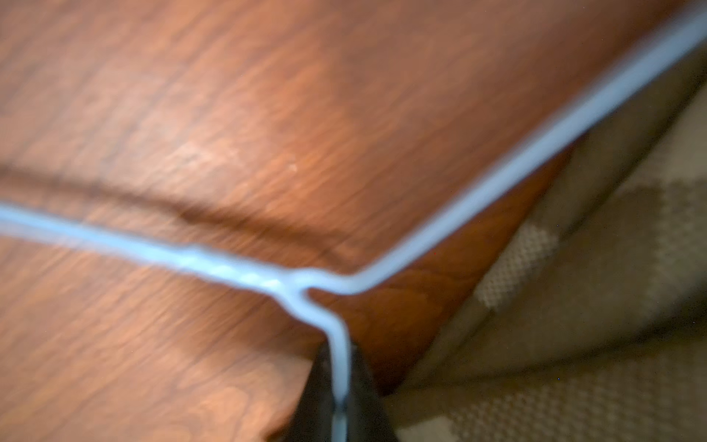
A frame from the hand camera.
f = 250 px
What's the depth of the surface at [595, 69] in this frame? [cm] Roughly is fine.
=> 7 cm
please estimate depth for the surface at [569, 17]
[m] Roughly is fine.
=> 0.06 m
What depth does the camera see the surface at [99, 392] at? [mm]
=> 76 mm
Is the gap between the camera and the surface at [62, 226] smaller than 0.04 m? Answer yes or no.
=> no
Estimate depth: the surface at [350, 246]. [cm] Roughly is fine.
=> 8 cm
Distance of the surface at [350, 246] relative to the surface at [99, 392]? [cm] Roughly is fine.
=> 9 cm
